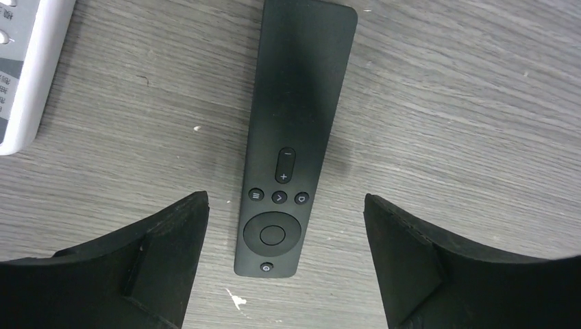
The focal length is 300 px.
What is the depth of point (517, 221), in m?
0.199
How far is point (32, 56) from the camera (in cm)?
10.9
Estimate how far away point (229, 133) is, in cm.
14.7
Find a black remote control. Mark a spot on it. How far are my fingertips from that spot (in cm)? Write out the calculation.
Where the fingertips would meet: pixel (284, 201), depth ≈ 14.9 cm
Black remote control: pixel (307, 31), depth ≈ 11.8 cm
Forward = object depth - fingertip depth = 11.8 - 14.9 = -3.1 cm
Right of the fingertips ≈ 1.0 cm
Down from the fingertips ≈ -7.2 cm
Distance = sqrt(forward^2 + right^2 + down^2) = sqrt((-3.1)^2 + 1.0^2 + (-7.2)^2) = 7.9 cm
